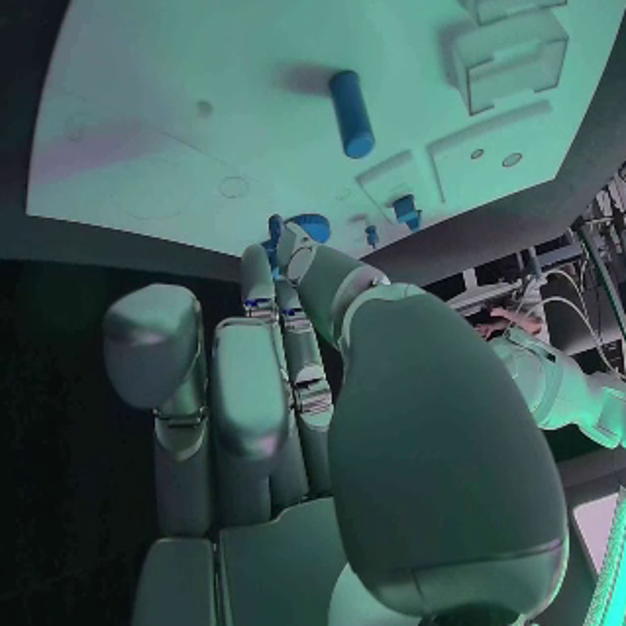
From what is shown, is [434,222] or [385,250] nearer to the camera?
[434,222]

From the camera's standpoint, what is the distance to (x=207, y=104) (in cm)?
12.9

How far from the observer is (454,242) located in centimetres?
43.5

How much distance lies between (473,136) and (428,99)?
59 millimetres

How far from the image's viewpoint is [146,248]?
0.785 ft

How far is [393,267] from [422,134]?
33.4 centimetres

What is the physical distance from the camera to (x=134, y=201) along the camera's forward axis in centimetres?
17.8

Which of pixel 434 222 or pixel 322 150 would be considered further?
pixel 434 222

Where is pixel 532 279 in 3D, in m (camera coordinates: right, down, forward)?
(1.094, -0.160, 1.028)

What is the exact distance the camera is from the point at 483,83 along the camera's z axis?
0.374 ft

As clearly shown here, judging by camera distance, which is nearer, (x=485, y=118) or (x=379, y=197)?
(x=485, y=118)

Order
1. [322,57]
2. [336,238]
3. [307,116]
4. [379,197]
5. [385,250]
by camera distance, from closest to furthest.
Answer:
[322,57], [307,116], [379,197], [336,238], [385,250]

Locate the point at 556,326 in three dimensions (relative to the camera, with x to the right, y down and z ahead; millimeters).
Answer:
(1370, 35, 1084)

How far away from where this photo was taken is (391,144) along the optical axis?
0.189 meters

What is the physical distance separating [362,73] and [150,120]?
4.79 inches

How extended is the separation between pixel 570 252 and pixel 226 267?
150.8cm

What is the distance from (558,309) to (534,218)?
47.23 inches

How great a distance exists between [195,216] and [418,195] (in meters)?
0.220

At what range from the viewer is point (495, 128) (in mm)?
164

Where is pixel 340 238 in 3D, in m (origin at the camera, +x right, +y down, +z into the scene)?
(0.034, -0.076, 0.332)

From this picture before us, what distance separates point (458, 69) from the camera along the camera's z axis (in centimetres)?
11.7

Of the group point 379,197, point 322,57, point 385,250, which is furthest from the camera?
point 385,250

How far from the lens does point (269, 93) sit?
13.2cm
